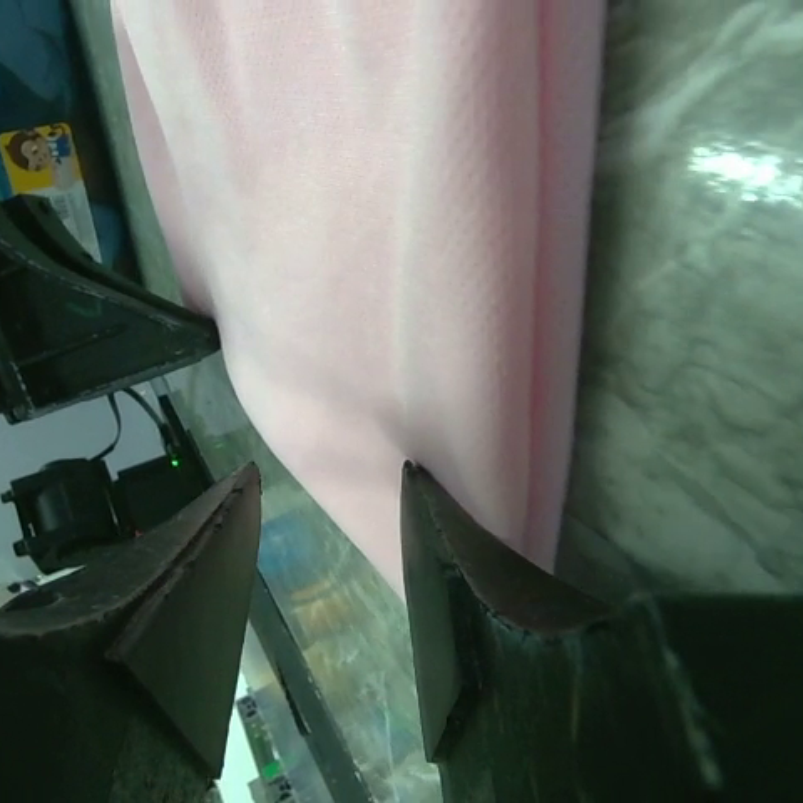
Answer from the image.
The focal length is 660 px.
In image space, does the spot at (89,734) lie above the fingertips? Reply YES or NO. NO.
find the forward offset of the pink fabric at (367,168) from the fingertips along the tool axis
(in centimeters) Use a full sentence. Along the tool axis, the pink fabric sits beyond the tool tip by 2.8 cm.
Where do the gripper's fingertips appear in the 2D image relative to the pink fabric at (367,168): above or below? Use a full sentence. The gripper's fingertips appear below the pink fabric at (367,168) in the 2D image.
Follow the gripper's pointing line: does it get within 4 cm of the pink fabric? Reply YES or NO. NO.
